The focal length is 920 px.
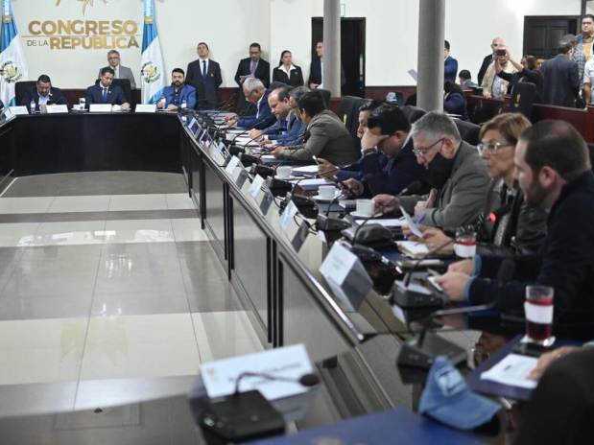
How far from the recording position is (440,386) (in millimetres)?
1552

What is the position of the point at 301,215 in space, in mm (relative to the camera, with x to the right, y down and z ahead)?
(20, -30, 3866)

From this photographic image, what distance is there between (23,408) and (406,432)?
2409mm

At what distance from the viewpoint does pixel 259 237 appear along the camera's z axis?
13.9 feet

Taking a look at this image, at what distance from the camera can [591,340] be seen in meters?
2.20

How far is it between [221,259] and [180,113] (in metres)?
5.09

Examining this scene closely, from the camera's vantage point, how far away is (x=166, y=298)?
5.18 meters

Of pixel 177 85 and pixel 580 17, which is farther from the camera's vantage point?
pixel 580 17

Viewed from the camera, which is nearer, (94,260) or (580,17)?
(94,260)

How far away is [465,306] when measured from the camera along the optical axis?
7.92ft

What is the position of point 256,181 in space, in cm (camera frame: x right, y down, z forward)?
(-20, -21, 466)

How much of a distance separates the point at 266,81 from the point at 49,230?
23.7 feet

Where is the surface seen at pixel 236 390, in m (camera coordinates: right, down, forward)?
(-0.10, 0.28, 1.56)

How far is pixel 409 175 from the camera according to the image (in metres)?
4.42

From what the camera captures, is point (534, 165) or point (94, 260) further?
point (94, 260)

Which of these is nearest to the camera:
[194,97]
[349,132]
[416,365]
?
[416,365]

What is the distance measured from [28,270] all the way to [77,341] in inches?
66.3

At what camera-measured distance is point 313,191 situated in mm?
4650

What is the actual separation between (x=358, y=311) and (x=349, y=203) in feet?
5.88

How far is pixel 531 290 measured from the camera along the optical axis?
213 centimetres

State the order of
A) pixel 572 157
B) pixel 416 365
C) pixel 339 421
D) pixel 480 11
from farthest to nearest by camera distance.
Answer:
pixel 480 11 → pixel 572 157 → pixel 416 365 → pixel 339 421

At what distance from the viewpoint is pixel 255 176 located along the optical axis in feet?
16.1

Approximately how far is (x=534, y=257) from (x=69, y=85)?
12276 mm
